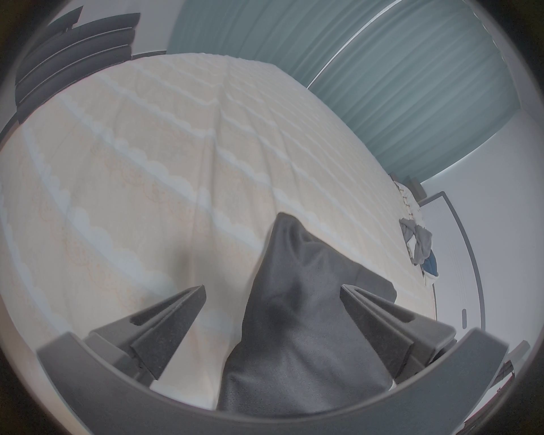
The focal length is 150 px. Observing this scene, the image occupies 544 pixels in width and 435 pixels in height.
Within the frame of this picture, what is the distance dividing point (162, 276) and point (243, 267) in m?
0.064

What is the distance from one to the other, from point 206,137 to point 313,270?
198 millimetres

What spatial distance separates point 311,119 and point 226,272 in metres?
0.530

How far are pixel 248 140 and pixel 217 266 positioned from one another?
0.177 meters

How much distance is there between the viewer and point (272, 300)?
0.108 meters

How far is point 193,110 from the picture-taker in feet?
0.538

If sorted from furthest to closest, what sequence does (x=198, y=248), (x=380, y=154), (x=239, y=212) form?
1. (x=380, y=154)
2. (x=239, y=212)
3. (x=198, y=248)

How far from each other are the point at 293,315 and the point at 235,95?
0.372 meters

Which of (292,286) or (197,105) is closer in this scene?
(292,286)

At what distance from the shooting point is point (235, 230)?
133 millimetres

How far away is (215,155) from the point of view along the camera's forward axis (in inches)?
6.08

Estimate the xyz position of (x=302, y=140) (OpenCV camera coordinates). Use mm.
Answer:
(69, -170, 300)

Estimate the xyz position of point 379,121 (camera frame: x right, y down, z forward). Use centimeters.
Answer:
(102.8, -91.3, 103.2)

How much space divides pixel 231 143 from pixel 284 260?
0.157m

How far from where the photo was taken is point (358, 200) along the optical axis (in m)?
0.340

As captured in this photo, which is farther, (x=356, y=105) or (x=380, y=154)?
(x=380, y=154)

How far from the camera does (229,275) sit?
11.3 cm

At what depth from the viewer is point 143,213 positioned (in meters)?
0.093

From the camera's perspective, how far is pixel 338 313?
0.141 metres

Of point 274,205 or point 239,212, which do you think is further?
point 274,205

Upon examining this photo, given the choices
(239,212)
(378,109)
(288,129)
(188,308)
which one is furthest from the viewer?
(378,109)

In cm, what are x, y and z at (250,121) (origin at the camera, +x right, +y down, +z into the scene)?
(-3.6, -16.7, 22.4)

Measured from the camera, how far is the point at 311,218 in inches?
7.98
